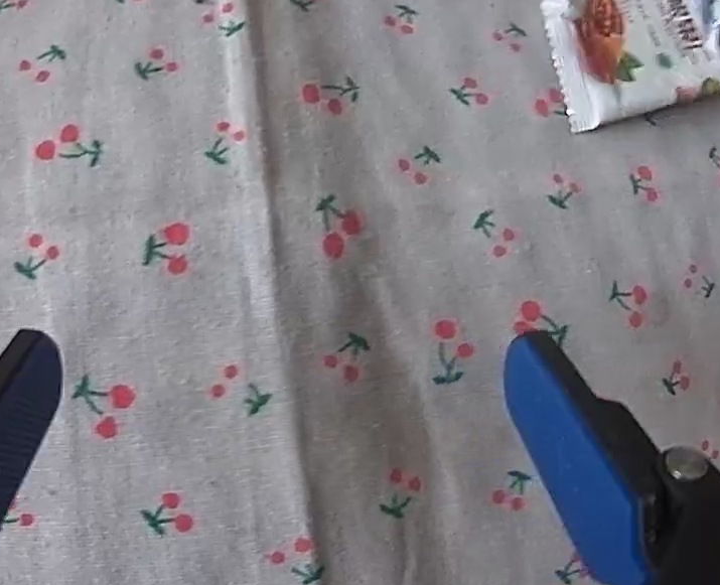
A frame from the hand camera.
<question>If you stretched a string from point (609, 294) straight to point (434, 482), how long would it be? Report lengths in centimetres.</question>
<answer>That's roughly 8.0 centimetres.</answer>
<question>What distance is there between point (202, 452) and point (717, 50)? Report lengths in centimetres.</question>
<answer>It's about 21.0 centimetres.</answer>
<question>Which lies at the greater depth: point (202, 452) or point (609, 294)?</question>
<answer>Point (609, 294), it's more distant.</answer>
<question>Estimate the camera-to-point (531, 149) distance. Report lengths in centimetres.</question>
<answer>Maybe 19.1 centimetres.</answer>
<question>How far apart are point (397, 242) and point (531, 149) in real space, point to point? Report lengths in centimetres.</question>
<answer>It's about 5.7 centimetres.</answer>
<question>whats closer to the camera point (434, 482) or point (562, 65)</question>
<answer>Pretty sure it's point (434, 482).</answer>
